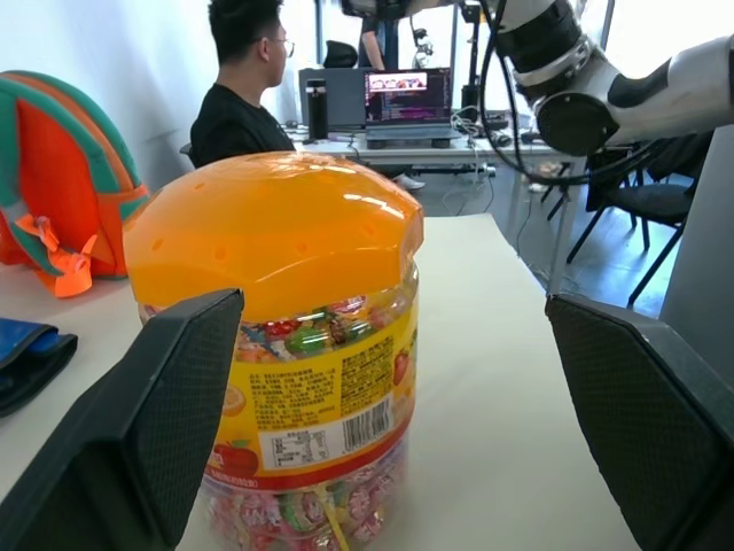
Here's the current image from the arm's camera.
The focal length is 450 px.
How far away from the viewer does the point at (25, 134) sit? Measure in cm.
47.4 centimeters

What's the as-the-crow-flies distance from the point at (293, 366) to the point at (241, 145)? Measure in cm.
94.8 centimeters

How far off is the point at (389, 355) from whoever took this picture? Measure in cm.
18.5 centimeters

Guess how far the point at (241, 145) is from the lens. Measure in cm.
101.7 centimeters

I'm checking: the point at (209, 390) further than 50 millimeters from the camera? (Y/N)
Y

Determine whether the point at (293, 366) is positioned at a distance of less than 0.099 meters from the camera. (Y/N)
N

